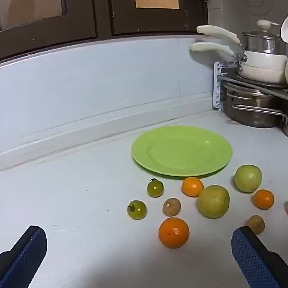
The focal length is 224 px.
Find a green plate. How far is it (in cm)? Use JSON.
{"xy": [182, 151], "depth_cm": 49.0}
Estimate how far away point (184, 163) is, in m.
0.45
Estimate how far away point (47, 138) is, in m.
0.52
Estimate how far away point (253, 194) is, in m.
0.36
